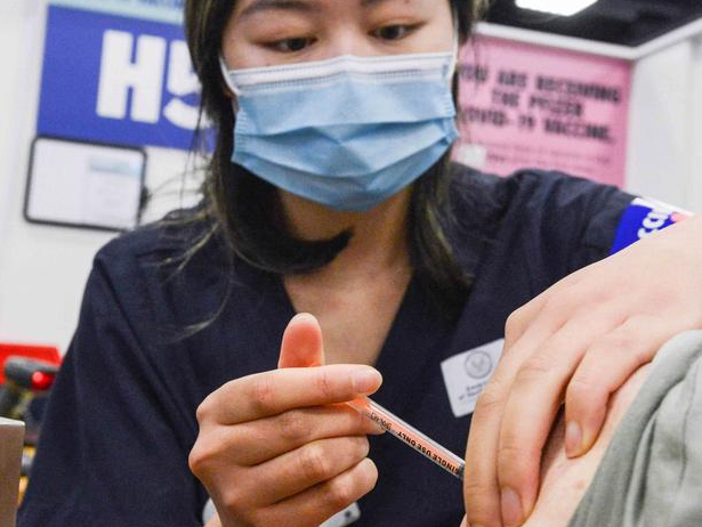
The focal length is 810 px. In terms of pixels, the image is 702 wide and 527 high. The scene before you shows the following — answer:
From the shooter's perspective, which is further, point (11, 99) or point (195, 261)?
point (11, 99)

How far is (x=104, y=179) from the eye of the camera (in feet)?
8.36

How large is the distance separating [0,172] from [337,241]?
178cm

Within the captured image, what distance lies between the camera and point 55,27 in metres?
2.51

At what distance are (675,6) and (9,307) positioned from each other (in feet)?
8.13

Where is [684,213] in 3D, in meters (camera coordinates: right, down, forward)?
(0.37, -0.06, 0.90)

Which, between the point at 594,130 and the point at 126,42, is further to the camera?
the point at 594,130

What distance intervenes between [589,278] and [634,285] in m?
0.03

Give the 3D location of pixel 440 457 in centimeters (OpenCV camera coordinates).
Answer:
(7, 15, 62)

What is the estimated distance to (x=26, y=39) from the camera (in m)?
2.51

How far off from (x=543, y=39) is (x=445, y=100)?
220cm

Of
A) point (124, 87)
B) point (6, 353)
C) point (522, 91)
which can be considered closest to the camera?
point (6, 353)

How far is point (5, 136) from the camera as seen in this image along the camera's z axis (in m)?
2.49

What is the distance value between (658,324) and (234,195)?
709 millimetres

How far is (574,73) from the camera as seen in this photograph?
3.13 m

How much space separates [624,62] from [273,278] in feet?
8.53

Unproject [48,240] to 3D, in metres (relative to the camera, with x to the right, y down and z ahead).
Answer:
(-0.94, -0.07, 2.51)

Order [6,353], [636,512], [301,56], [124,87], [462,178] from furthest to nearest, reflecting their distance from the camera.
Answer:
[124,87]
[6,353]
[462,178]
[301,56]
[636,512]

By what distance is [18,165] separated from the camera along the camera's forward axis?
2.50m

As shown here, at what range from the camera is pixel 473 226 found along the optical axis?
1098 millimetres

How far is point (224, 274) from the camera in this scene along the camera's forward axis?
105 centimetres

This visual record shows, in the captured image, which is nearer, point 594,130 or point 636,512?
point 636,512

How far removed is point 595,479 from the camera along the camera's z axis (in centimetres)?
36
